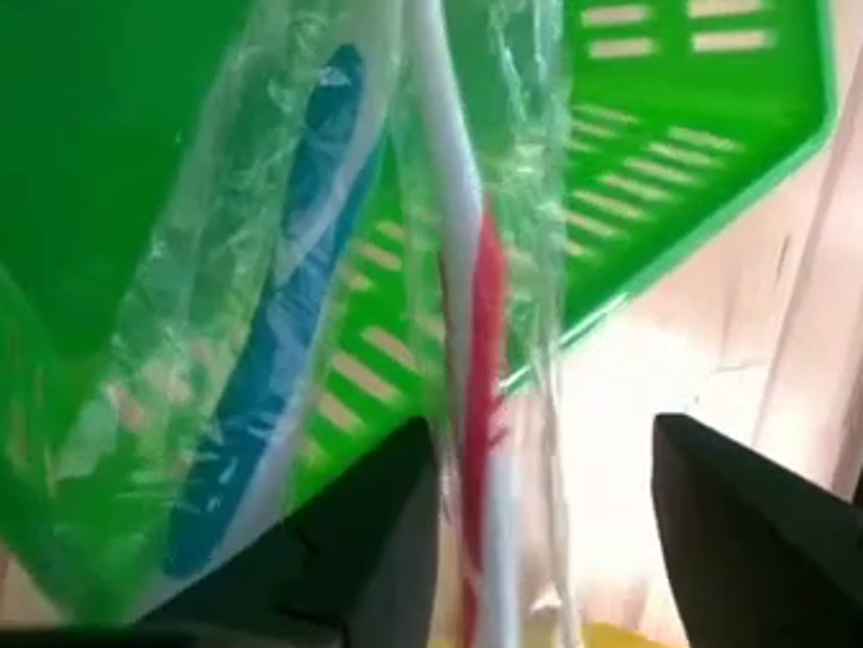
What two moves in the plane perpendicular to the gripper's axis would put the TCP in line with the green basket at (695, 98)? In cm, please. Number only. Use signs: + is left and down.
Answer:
[-3, -4]
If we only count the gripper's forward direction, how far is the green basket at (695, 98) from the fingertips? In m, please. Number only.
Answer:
0.07
